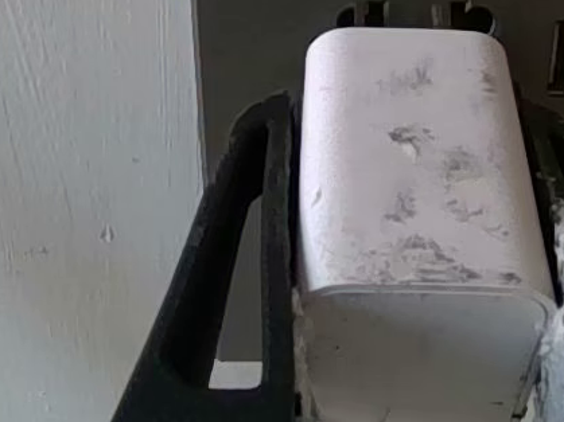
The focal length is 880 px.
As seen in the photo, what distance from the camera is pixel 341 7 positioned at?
0.133 meters

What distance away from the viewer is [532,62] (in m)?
0.136

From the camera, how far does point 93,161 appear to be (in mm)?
156

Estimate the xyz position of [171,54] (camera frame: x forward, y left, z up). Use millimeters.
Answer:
(145, 18, 26)

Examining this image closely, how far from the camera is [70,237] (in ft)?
0.536

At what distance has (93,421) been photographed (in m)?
0.184

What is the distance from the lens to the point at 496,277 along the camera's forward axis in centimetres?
8.8

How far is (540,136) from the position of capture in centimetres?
10.9

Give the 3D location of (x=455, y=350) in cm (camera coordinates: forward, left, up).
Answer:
(9.4, -1.9, -1.5)

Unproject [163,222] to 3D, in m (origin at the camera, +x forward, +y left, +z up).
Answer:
(0.161, 0.021, -0.002)

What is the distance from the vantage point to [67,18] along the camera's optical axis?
0.144 meters

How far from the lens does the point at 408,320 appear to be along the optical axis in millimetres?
91

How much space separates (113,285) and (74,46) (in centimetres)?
4.7
